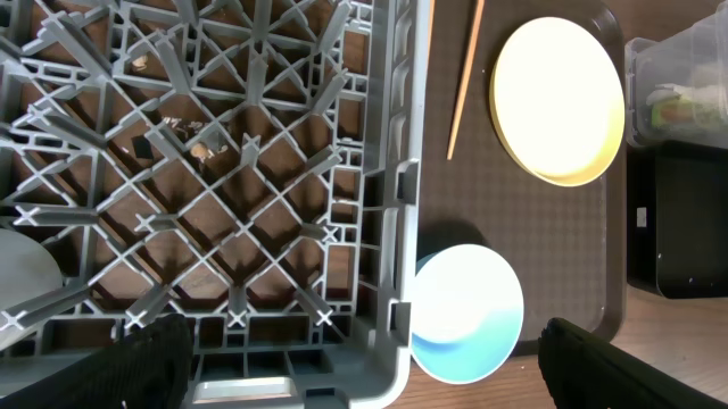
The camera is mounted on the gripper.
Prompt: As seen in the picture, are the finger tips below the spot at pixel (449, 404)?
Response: No

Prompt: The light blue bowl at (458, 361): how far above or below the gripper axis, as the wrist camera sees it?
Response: Down by 203 millimeters

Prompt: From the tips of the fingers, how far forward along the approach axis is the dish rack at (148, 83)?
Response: About 215 millimeters

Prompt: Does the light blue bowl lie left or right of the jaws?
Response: Right

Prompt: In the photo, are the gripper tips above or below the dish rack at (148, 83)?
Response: Below

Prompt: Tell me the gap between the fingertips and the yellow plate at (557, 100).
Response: About 417 millimeters

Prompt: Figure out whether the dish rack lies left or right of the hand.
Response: Left

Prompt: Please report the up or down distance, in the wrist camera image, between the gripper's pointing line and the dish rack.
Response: Up by 33 millimeters

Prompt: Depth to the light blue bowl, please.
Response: About 335 millimeters

